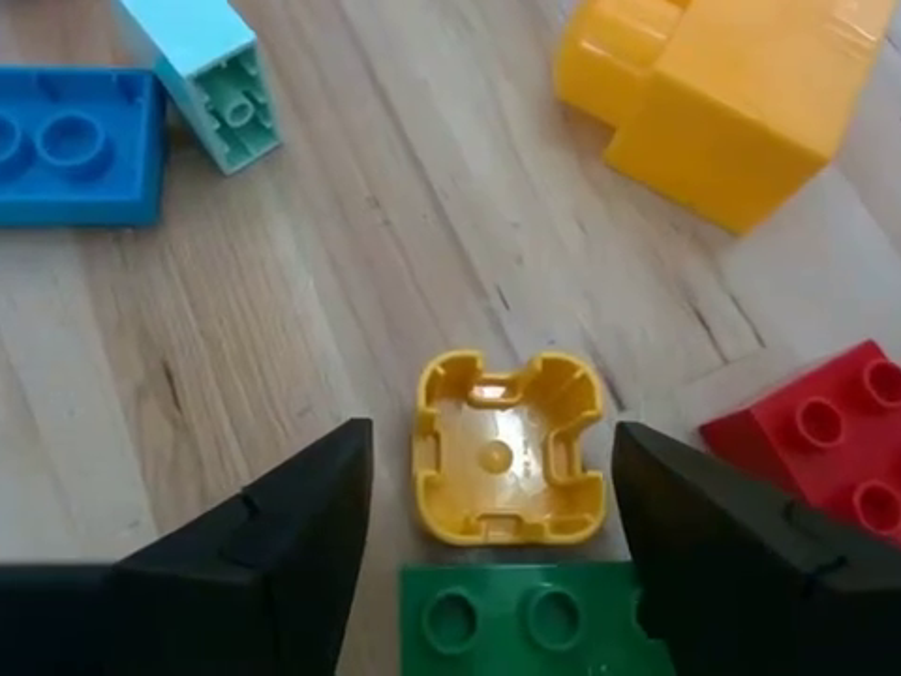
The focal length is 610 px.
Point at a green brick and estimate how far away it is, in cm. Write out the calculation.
Location: (532, 629)
Edges: (400, 617), (637, 617)
Size in the image = 637 - 400 = 237 px
Real size ≈ 3.8 cm
Distance = focal length * real size / size in the image = 610 * 3.8 / 237 = 9.8 cm
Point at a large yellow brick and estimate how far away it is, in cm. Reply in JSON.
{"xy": [738, 94], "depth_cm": 11.9}
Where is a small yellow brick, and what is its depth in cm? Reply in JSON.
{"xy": [507, 447], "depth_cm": 12.1}
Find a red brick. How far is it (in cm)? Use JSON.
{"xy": [830, 451], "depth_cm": 10.7}
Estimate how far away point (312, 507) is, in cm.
7.2
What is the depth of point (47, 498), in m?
0.11
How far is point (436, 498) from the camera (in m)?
0.11
